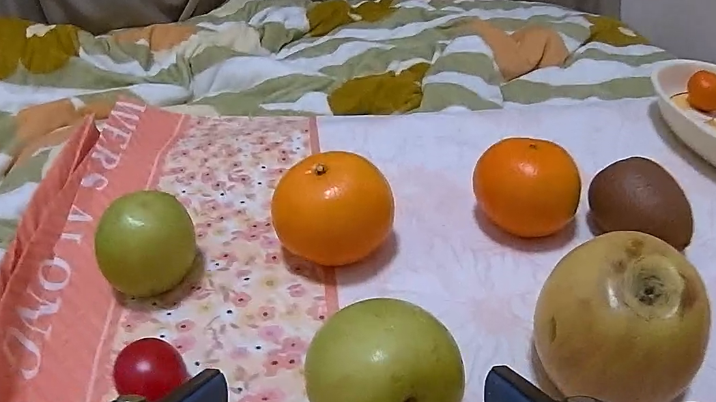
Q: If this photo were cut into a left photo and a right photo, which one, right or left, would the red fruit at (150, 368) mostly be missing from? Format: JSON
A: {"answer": "right"}
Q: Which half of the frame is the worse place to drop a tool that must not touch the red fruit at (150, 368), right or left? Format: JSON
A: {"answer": "left"}
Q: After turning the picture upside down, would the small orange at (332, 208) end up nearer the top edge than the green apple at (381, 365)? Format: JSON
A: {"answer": "no"}
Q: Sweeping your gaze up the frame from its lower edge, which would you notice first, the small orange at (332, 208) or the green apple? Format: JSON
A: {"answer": "the green apple"}
